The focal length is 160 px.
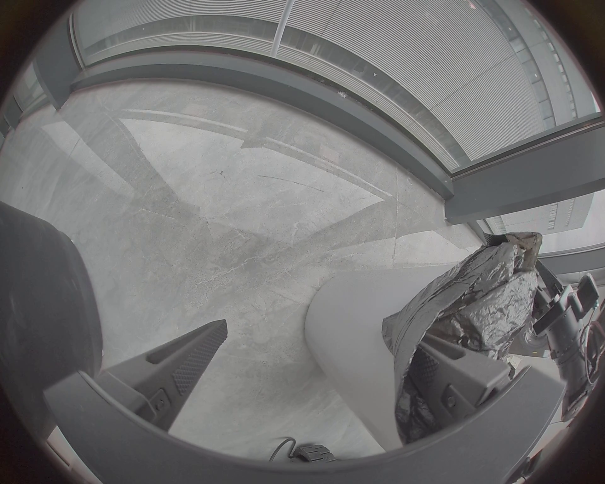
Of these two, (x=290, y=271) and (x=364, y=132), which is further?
(x=364, y=132)

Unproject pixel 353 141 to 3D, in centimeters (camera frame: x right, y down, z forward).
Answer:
(11.8, -23.4, 32.8)

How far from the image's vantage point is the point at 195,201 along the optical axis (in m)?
0.21

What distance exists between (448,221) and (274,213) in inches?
22.44

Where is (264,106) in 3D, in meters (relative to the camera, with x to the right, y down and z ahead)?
(-0.076, -0.277, 0.265)

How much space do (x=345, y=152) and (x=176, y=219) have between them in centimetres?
33.8

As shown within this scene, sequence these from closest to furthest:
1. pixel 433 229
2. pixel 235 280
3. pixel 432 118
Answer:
pixel 235 280 < pixel 432 118 < pixel 433 229

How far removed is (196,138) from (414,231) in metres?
0.51

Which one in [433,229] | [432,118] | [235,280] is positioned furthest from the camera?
[433,229]

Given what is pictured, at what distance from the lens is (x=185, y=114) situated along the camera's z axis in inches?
8.36

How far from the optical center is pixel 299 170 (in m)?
0.28

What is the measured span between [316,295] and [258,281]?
0.09 metres

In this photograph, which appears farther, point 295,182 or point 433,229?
point 433,229

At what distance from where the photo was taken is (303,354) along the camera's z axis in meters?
0.24

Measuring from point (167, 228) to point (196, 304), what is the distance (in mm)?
119

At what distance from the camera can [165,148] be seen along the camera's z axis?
7.85 inches

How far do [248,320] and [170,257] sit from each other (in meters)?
0.15

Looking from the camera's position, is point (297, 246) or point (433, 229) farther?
point (433, 229)

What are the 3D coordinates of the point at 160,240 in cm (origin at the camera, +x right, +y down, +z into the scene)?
(-20.6, -0.4, 19.2)

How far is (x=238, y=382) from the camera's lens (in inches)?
8.02

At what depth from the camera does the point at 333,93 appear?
0.900ft

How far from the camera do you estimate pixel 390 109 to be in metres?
0.31

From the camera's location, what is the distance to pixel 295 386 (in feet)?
0.76
